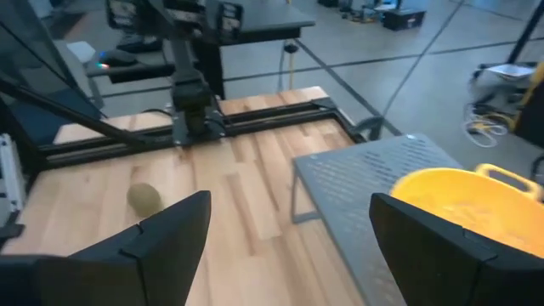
Q: What's the front-to-back distance from pixel (356, 227) to pixel (138, 95), relative to the camera, in meters?
A: 2.3 metres
Q: What's the front-to-back distance from pixel (173, 99) to pixel (227, 85), relative to the camera, in meters?
A: 2.2 metres
Q: What's the front-to-back distance from pixel (178, 221) to pixel (538, 172), relative to the camera, in meters?
A: 1.6 metres
Q: Can you measure pixel (138, 95) to pixel (518, 16), in meters?
A: 5.8 metres
Q: What depth does the camera see pixel (518, 16) at, in meters?
A: 4.4 metres
